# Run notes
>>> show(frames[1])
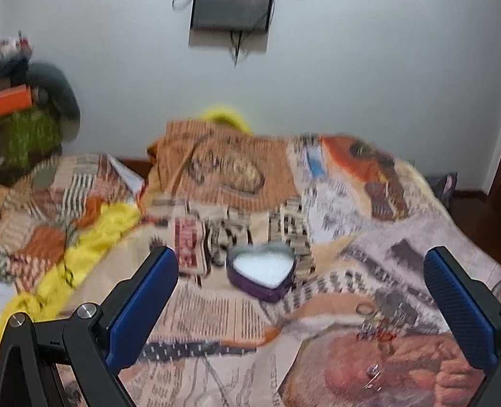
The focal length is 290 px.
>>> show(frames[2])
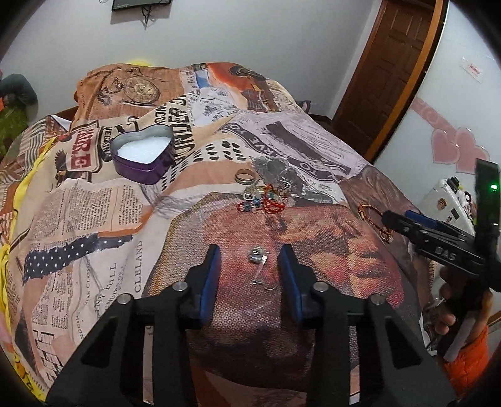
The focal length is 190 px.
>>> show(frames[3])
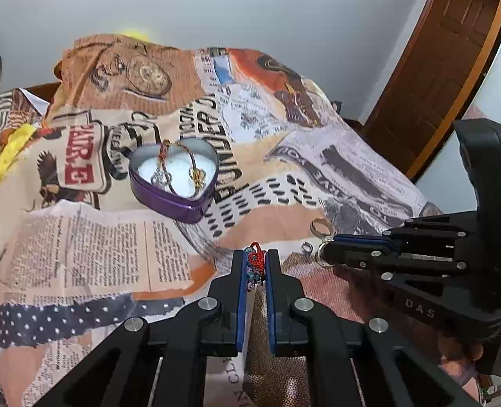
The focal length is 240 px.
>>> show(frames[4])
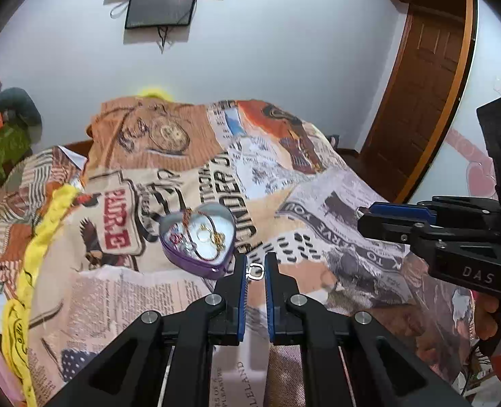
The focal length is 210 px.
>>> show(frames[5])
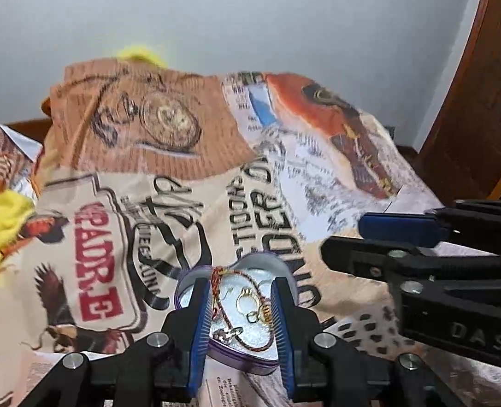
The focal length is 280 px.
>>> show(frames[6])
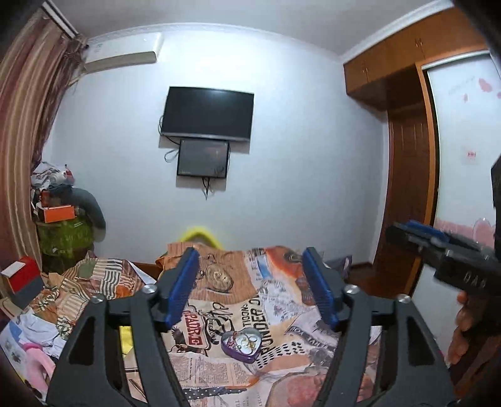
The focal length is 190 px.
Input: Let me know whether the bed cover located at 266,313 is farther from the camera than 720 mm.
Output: no
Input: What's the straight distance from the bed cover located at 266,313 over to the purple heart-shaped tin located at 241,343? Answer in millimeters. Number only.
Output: 163
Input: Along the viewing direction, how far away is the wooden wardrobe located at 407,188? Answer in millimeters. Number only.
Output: 1570
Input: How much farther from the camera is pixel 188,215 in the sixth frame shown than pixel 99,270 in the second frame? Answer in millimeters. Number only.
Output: 1395
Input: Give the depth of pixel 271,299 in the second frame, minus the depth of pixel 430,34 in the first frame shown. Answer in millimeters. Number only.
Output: -1172
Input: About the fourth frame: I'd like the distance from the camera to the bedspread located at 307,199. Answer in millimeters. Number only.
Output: 315
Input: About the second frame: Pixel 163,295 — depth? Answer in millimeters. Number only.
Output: 71
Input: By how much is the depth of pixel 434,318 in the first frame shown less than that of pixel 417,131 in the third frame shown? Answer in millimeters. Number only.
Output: 1258
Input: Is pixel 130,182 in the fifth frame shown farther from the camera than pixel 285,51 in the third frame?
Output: no
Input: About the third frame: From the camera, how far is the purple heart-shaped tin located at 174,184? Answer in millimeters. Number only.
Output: 235
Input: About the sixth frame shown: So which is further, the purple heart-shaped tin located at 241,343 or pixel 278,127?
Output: pixel 278,127
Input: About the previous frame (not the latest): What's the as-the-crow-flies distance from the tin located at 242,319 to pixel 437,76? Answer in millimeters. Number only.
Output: 2233
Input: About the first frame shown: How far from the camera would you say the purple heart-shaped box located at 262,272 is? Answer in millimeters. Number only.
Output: 403
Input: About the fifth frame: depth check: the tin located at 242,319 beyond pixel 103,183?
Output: no
